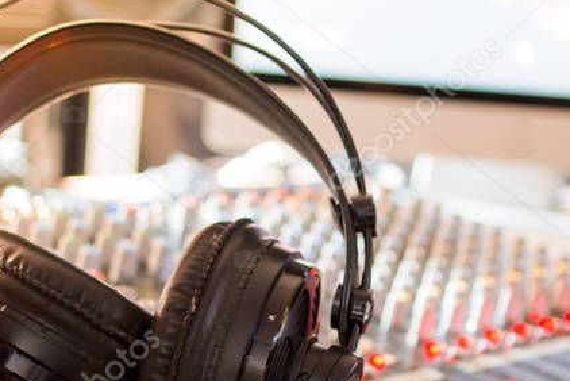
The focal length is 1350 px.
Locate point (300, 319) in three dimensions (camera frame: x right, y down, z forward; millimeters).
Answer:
(9, 70, 739)

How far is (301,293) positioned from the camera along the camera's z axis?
0.73 meters

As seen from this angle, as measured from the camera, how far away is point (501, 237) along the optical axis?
1314 millimetres

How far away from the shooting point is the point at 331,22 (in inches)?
60.8

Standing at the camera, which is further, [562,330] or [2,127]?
[562,330]

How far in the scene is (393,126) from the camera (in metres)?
1.54

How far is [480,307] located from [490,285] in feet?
0.15

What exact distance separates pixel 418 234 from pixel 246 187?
19 cm

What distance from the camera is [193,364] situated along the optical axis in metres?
0.69

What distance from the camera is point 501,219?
1773 mm

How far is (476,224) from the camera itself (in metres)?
1.34

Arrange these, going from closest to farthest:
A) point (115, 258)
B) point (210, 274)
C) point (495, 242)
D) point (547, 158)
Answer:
point (210, 274), point (115, 258), point (495, 242), point (547, 158)

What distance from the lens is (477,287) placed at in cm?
114

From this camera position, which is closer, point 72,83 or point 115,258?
point 72,83

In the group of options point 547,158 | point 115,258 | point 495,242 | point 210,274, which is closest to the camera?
point 210,274

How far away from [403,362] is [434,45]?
630mm

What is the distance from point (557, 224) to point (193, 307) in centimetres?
128

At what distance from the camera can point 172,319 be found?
0.70 m

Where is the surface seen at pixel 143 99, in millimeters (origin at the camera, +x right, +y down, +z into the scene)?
(-233, -151, 2248)

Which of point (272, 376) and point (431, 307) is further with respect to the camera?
point (431, 307)

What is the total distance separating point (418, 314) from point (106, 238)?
26 centimetres

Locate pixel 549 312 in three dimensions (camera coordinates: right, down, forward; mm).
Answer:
(231, 107, 1174)

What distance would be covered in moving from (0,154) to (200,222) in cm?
81
